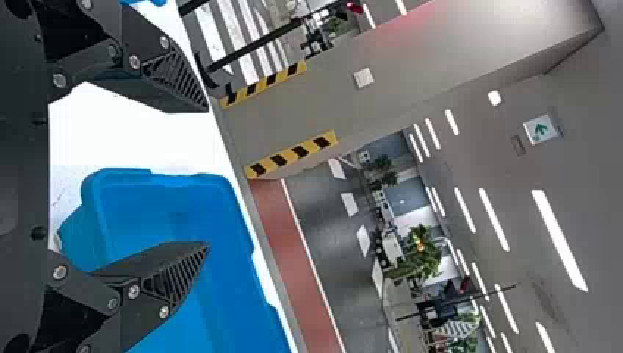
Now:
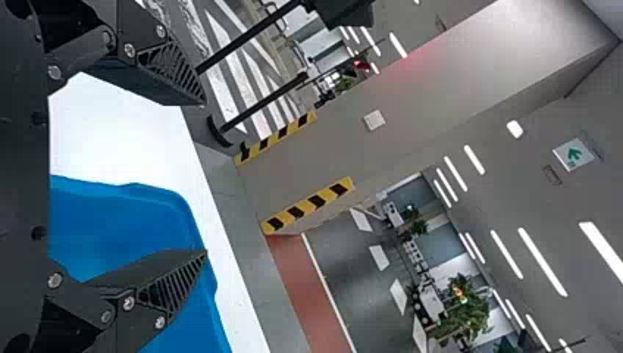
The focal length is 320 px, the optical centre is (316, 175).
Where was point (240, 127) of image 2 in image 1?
[227, 68]
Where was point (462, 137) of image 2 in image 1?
[445, 102]
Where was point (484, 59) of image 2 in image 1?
[477, 29]
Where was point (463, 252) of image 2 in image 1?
[427, 204]
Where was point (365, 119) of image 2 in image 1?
[354, 76]
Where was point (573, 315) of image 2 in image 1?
[511, 266]
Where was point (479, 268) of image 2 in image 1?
[439, 220]
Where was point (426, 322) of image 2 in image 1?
[385, 264]
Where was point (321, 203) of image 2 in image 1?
[303, 154]
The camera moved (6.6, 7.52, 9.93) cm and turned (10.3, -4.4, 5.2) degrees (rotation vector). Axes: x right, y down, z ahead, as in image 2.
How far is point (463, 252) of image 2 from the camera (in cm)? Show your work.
Match in image 1: (427, 204)
Lens distortion: small
With the camera's turn undone = (427, 204) rotated by (-10.3, 4.4, -5.2) degrees = (464, 253)
Disparity in x = 464 − 463 = 1 px, too small to triangulate
Depth by eye ≈ 1200.5 cm
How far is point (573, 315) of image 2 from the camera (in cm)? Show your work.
Match in image 1: (511, 266)
Lens distortion: small
With the camera's turn undone = (511, 266) rotated by (-10.3, 4.4, -5.2) degrees = (573, 317)
Disparity in y = 317 − 315 = 2 px, too small to triangulate
Depth by eye ≈ 565.2 cm
